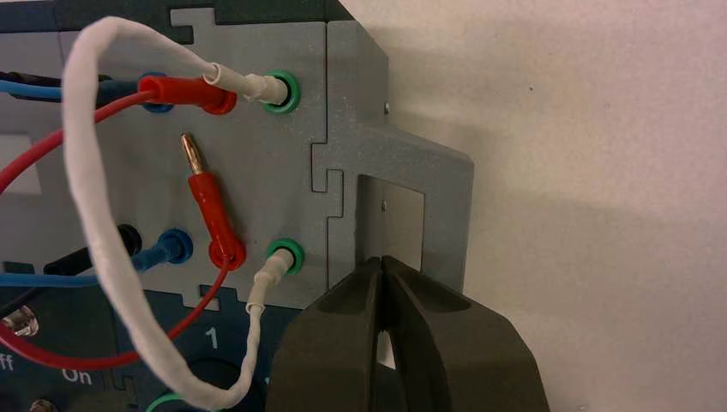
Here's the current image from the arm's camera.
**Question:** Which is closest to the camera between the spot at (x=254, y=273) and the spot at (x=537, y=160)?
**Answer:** The spot at (x=254, y=273)

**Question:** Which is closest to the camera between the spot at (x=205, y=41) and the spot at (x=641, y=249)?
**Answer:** The spot at (x=205, y=41)

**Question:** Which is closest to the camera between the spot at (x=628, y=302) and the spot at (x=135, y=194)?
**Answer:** The spot at (x=135, y=194)

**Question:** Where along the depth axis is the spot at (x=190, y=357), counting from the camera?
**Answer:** 15.5 cm

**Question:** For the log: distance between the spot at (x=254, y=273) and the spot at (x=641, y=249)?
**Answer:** 16.2 cm

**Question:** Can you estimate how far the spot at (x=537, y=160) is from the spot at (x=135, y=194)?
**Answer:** 16.4 cm

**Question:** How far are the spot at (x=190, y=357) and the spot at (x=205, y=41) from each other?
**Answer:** 12.6 cm

